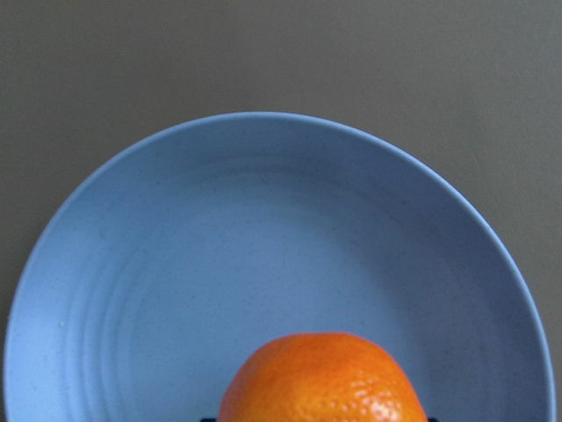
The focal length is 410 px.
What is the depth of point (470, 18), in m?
0.18
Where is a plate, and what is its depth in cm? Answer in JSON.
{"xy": [239, 230], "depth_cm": 19.3}
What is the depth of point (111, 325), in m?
0.20
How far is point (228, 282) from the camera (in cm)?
19.4
